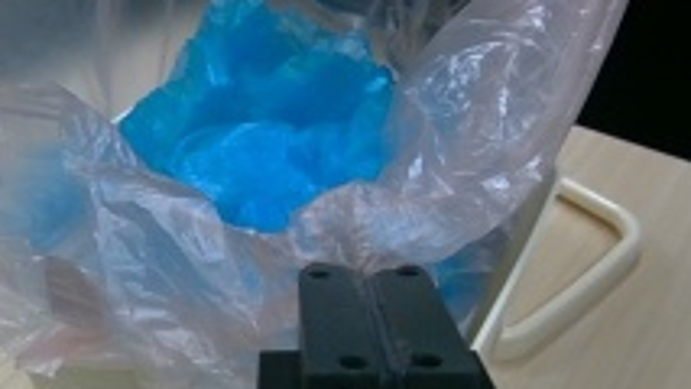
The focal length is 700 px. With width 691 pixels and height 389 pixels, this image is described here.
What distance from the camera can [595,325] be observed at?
0.388 metres

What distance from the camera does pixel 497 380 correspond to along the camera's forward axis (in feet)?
1.155

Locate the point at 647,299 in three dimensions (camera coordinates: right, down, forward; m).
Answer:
(0.171, 0.061, 0.407)

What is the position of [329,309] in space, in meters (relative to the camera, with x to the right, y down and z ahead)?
(-0.002, 0.016, 0.094)

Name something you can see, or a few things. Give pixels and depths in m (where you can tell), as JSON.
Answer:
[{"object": "bag", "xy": [102, 215]}, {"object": "lid", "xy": [624, 247], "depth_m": 0.433}]

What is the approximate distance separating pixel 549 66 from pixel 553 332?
0.246 meters

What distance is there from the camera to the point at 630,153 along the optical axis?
526 millimetres

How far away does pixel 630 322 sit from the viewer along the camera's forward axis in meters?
0.392

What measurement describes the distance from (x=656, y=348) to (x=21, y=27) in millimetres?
339

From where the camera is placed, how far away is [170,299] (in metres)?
0.133

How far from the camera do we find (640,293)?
410mm

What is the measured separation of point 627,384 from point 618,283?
75 mm

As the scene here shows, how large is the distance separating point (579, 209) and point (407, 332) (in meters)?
0.412

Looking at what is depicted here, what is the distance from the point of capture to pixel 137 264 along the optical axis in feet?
0.440

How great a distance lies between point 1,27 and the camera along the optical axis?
7.85 inches
